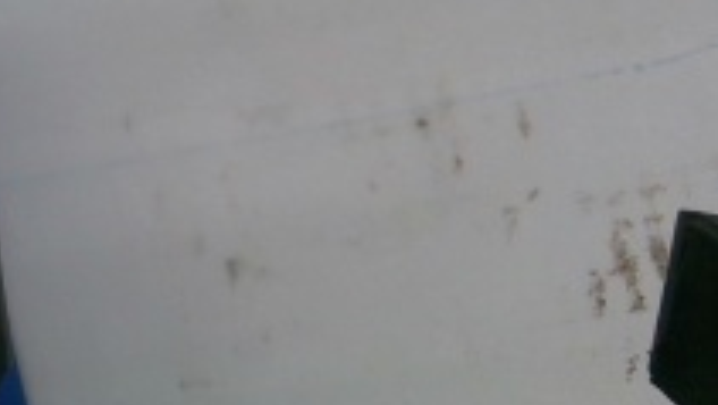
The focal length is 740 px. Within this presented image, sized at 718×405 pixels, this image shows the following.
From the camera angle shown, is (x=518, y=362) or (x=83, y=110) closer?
(x=83, y=110)

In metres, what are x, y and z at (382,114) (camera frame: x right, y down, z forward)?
(0.007, -0.028, 0.239)

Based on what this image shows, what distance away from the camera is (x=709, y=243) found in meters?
0.090

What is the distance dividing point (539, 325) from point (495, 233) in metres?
0.033

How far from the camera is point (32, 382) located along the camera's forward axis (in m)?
0.237

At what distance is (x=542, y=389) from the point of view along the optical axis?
252mm

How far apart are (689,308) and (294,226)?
15.8 cm

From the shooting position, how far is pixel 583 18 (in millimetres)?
241

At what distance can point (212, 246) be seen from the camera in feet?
0.781

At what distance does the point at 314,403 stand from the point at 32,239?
0.355 ft

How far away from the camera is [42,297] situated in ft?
0.770

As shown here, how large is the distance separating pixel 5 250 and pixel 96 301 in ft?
0.116

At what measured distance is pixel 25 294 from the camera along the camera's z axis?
0.234 metres

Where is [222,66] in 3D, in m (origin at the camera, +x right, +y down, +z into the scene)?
(-0.044, -0.044, 0.233)

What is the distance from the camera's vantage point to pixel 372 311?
0.803 ft

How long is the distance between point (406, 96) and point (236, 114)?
54 millimetres

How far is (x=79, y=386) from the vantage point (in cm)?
23.9

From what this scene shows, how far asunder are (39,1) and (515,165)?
162mm

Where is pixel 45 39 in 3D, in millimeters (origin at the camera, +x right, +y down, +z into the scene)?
(-101, -53, 227)
